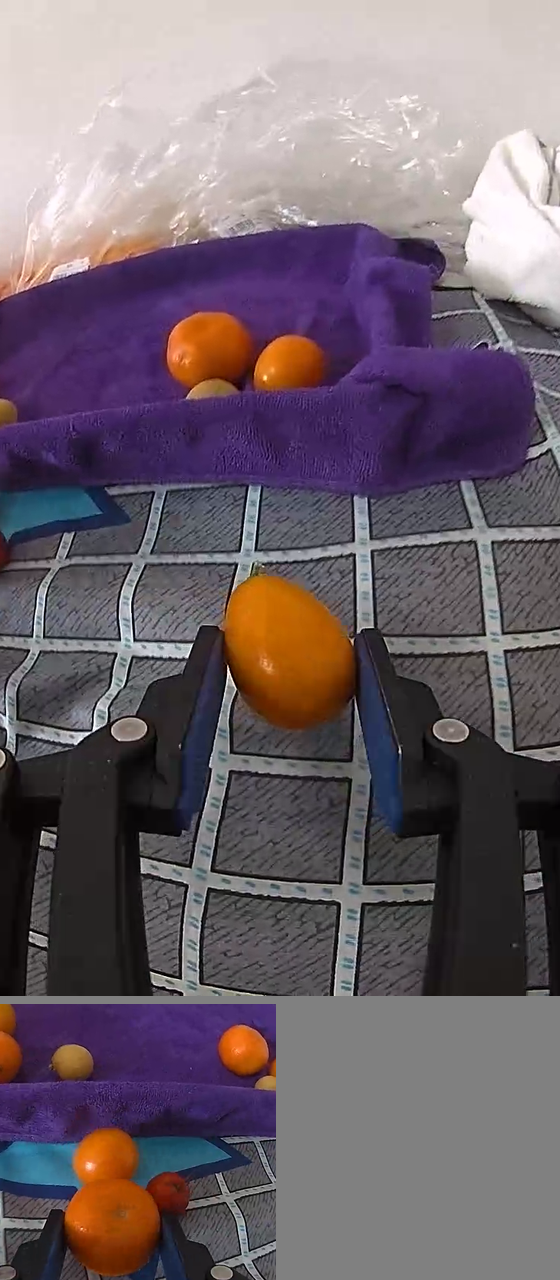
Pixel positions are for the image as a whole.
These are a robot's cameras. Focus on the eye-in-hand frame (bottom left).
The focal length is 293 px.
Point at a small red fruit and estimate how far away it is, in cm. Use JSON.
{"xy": [167, 1192], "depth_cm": 14.0}
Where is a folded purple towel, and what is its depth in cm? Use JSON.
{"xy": [117, 1104], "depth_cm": 14.9}
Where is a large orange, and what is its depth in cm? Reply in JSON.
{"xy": [112, 1225], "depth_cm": 10.2}
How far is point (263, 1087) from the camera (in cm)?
19.3
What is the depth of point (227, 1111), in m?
0.167
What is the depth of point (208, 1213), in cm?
15.4
